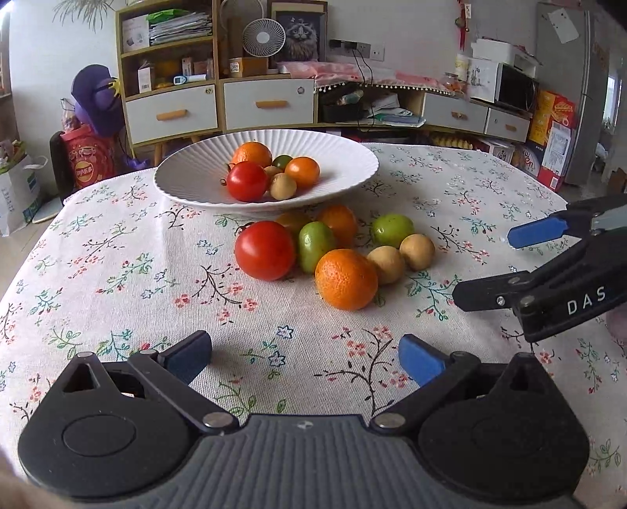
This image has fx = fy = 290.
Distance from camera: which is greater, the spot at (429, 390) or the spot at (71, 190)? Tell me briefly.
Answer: Looks like the spot at (71, 190).
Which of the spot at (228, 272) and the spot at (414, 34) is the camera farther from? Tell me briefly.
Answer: Probably the spot at (414, 34).
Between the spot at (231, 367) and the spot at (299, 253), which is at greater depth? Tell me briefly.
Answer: The farther one is the spot at (299, 253).
